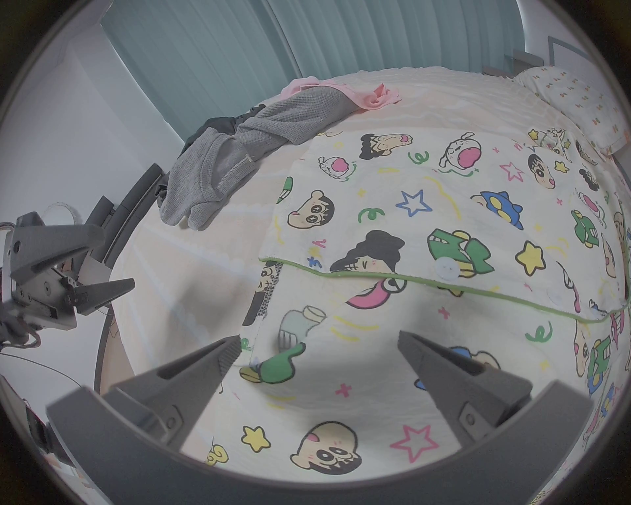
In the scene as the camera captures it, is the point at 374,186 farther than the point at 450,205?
Yes

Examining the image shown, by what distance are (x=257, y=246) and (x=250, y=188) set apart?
5.05 inches

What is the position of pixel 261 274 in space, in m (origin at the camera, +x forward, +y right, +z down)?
(0.146, -0.048, 0.019)

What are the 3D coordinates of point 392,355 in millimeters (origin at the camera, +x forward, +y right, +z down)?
(80, 42, 56)

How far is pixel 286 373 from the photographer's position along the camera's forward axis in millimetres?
76

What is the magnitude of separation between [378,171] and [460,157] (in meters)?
0.089

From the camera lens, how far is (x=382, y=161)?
0.154m

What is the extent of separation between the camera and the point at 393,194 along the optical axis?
131mm

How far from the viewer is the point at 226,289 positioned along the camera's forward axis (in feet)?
0.510

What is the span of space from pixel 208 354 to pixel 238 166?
27.8 centimetres

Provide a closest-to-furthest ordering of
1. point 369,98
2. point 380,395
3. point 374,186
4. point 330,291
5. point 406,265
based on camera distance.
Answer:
point 380,395
point 406,265
point 330,291
point 374,186
point 369,98

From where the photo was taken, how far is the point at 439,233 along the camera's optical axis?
0.104 m

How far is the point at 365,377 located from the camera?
7.9 centimetres

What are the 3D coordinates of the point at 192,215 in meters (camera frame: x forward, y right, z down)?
(0.219, -0.186, -0.055)

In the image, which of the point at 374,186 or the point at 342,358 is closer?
the point at 342,358

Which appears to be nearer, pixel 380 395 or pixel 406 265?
pixel 380 395

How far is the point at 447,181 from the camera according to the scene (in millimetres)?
117

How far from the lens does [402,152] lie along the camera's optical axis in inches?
5.74

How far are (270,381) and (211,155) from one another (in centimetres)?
30.4

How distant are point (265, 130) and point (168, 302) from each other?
12.57 inches

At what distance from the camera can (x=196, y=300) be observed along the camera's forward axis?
0.533 feet

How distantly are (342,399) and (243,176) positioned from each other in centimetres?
30.9

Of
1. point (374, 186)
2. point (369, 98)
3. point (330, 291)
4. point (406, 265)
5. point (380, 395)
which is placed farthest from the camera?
point (369, 98)
